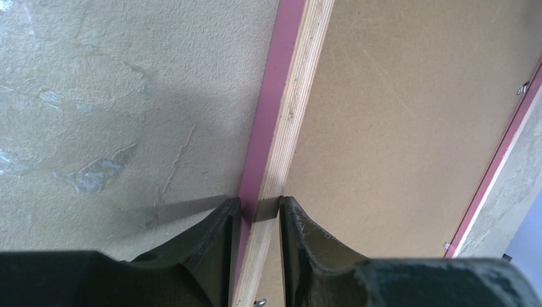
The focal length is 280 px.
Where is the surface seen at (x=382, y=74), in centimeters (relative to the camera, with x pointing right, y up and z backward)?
(6.8, 5.2, -17.4)

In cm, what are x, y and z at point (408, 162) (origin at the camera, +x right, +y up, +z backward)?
(11.3, -0.6, -23.2)

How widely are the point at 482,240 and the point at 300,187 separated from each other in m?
0.488

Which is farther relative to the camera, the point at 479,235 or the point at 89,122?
the point at 479,235

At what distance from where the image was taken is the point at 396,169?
8.88 inches

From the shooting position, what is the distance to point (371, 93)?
17.5 centimetres

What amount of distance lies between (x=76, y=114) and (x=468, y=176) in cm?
36.8

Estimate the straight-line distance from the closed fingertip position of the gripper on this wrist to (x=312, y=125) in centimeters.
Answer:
5.3

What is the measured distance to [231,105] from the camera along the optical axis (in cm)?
13.3

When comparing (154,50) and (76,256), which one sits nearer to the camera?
(76,256)

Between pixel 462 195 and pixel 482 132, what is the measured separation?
0.080 metres

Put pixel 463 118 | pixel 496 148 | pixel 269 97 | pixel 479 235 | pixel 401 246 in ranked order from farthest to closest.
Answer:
1. pixel 479 235
2. pixel 496 148
3. pixel 401 246
4. pixel 463 118
5. pixel 269 97

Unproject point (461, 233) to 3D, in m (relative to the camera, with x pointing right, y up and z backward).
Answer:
(0.248, -0.103, -0.362)

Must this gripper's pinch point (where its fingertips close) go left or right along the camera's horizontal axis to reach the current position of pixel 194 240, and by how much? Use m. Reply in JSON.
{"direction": "left", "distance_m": 0.017}

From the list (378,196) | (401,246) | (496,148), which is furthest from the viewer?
(496,148)

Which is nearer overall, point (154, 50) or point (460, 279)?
point (460, 279)

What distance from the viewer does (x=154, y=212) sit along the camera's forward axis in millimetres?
133

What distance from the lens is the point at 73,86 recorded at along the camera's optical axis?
3.85 inches

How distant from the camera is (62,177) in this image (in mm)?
107

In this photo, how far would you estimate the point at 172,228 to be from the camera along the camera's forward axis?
0.142 metres

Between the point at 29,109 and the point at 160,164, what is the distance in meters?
0.050

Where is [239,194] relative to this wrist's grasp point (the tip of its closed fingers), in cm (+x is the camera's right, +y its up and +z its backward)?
(-1.2, 0.4, -0.7)

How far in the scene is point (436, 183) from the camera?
0.276 m

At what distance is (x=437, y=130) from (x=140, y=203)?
0.237 metres

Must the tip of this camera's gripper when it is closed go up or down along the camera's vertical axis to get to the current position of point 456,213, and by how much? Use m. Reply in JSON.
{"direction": "down", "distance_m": 0.046}

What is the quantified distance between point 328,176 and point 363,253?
0.363 feet

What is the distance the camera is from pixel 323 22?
12.5 centimetres
